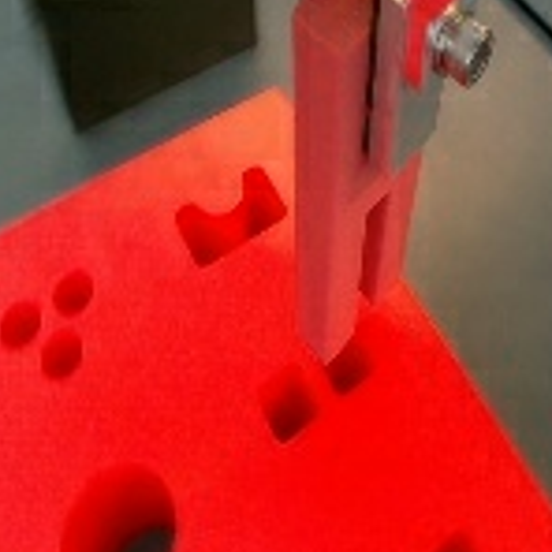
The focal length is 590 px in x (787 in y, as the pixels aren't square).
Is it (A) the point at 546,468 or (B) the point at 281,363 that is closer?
(B) the point at 281,363

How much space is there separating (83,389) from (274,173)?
100mm

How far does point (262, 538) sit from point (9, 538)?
78mm

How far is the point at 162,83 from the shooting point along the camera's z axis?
1.144 ft

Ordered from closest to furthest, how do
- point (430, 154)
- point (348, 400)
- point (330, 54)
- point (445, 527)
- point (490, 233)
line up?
point (330, 54), point (445, 527), point (348, 400), point (490, 233), point (430, 154)

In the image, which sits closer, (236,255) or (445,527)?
(445,527)

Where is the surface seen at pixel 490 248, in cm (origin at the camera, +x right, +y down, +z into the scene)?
(11.1, -1.1, 29.4)

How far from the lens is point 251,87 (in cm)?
35.2

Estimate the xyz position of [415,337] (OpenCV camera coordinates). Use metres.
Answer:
(0.052, 0.017, 0.217)

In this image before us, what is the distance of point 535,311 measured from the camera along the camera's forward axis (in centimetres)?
27.7

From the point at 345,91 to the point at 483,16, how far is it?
297 mm

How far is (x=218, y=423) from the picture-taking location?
0.205 m

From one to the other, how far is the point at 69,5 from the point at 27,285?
120mm

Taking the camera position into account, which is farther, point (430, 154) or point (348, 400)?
point (430, 154)

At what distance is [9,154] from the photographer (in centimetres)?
33.3

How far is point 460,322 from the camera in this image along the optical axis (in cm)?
27.6

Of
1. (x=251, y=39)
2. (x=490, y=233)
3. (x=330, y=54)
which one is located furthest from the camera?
(x=251, y=39)

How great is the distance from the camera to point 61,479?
199mm

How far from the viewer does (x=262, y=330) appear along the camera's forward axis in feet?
0.721

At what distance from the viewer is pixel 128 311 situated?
0.225 m

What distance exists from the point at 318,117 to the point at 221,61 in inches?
9.66

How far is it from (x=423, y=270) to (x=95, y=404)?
16.2 cm

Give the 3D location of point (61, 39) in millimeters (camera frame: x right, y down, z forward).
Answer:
(-108, -90, 300)
